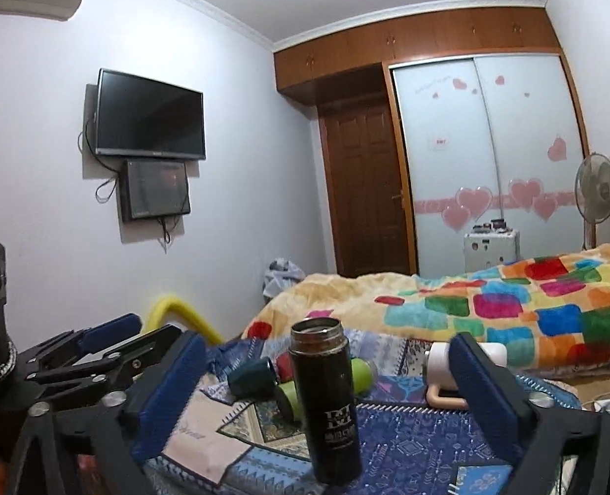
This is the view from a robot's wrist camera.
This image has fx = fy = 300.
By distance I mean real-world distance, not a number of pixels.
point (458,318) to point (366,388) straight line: 45cm.
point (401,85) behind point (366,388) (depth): 163cm.
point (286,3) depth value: 182cm.
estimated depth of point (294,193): 277cm.
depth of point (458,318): 78cm.
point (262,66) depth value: 239cm.
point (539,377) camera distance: 58cm.
